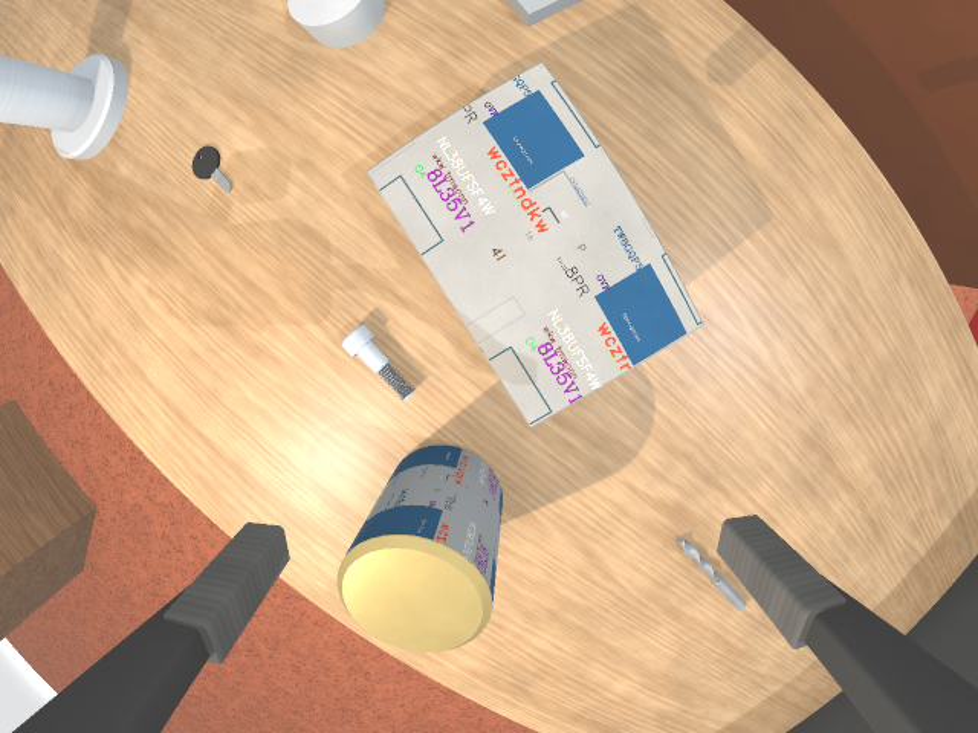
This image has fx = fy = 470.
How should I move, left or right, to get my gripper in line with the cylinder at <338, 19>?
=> left
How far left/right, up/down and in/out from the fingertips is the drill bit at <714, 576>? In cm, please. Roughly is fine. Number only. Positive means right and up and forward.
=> [16, -14, 17]
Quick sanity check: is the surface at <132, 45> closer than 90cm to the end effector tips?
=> yes
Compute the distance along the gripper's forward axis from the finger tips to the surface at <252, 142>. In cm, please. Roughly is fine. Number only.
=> 19
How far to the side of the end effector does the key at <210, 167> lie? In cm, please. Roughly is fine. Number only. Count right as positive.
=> -19
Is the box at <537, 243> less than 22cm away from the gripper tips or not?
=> yes
